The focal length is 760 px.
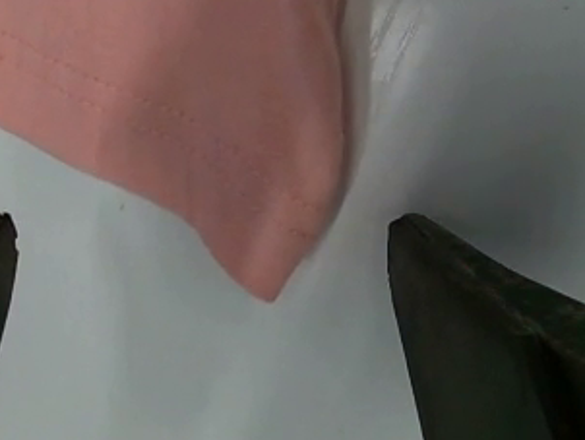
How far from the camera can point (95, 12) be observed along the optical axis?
152 mm

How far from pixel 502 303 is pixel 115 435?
0.524 feet

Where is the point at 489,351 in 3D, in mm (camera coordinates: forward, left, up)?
(94, -23, -15)

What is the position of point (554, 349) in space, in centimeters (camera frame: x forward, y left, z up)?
(8.3, -2.7, -1.3)

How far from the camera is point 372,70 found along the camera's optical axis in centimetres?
14.2

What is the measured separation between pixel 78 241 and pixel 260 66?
2.98 inches

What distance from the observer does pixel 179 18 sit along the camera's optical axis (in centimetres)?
14.8

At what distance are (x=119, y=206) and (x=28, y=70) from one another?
0.127 ft

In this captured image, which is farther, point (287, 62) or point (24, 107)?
point (24, 107)

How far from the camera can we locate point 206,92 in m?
0.155

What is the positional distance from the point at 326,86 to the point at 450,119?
24mm

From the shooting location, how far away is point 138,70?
0.517ft

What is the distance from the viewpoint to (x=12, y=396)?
0.779 ft

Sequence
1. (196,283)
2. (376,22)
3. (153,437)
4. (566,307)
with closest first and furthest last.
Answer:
(566,307), (376,22), (196,283), (153,437)

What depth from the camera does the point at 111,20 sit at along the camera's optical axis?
0.152m

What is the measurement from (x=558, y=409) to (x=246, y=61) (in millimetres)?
93

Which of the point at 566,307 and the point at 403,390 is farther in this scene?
the point at 403,390

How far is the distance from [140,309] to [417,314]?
0.090m

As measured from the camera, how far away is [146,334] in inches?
7.87

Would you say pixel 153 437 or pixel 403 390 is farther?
pixel 153 437

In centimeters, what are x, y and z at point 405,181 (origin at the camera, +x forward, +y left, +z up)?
(15.1, -2.2, 0.8)

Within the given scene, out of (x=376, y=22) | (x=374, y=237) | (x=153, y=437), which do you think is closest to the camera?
(x=376, y=22)

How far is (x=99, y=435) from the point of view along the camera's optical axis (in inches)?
9.03
